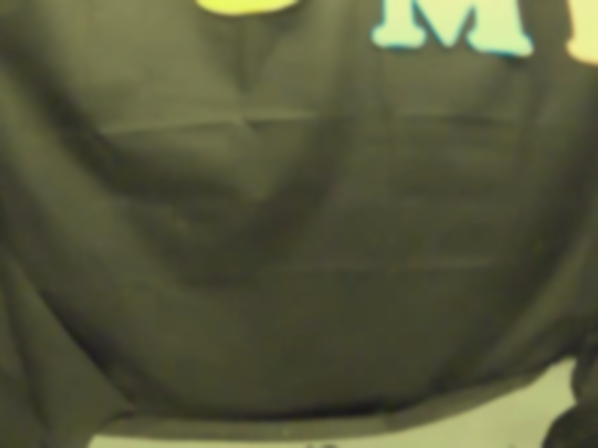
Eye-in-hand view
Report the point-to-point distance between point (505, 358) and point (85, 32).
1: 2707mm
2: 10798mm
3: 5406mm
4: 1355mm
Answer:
4
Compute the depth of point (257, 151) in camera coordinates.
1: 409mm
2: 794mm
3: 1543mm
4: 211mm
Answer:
2
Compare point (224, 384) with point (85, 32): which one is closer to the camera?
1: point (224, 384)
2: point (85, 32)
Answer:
2
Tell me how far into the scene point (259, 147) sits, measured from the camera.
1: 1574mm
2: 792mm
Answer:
2
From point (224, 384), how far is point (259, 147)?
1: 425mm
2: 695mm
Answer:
2
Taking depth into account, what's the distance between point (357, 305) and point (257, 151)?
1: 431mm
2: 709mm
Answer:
1
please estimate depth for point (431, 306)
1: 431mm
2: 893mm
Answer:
2
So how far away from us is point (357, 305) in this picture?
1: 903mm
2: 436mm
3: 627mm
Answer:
1
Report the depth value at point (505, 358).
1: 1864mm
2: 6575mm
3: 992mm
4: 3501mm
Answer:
3
